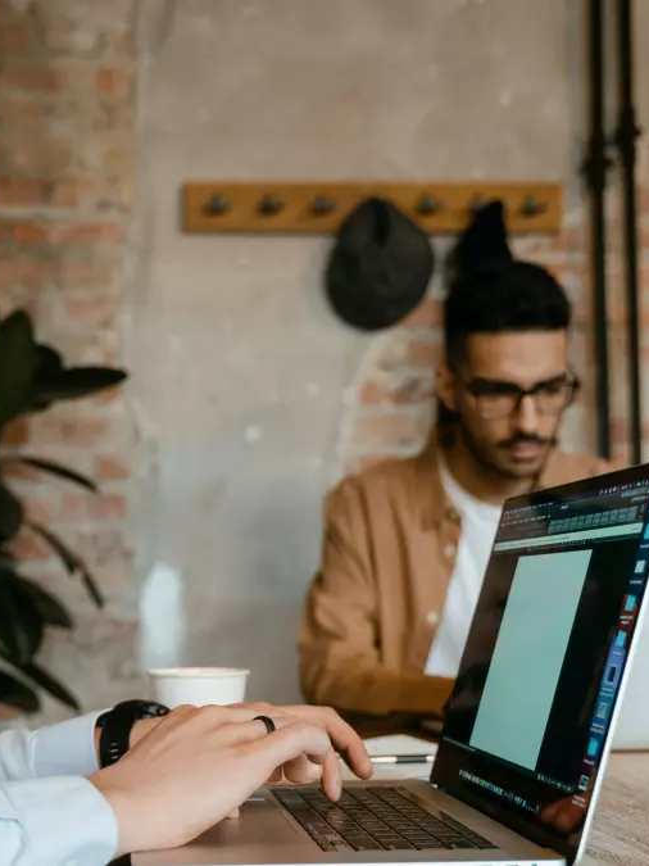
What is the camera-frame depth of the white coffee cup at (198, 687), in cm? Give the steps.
Edge pixels: (151, 688), (246, 684)
Real size parallel to the image plane ≈ 10.8 cm
Apparent size = √((246 − 151)² + (688 − 684)²) = 95 px
Focal length ≈ 1340 px
Depth = focal length × real size ÷ apparent size = 1340 × 10.8 ÷ 95 = 152.3 cm
